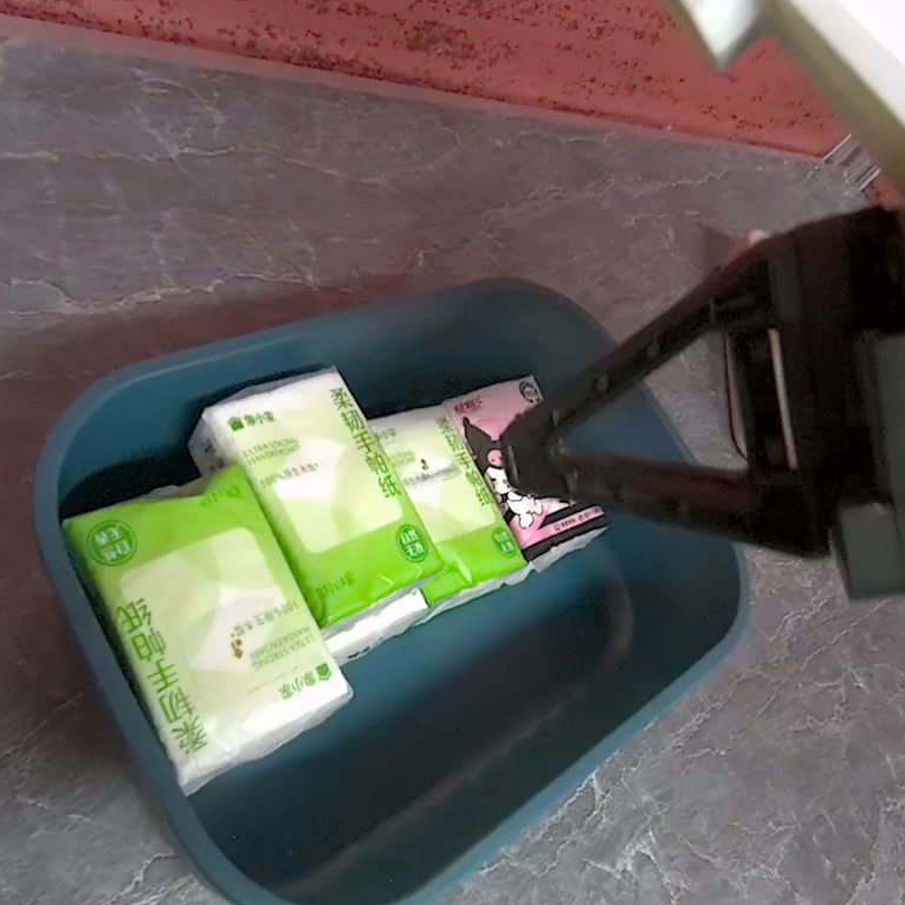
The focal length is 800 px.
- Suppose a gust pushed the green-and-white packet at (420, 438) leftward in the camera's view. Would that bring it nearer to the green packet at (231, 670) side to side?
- yes
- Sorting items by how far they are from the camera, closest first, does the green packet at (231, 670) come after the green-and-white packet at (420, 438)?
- no
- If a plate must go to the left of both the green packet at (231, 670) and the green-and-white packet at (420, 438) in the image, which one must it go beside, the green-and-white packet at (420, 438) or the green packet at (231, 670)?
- the green packet
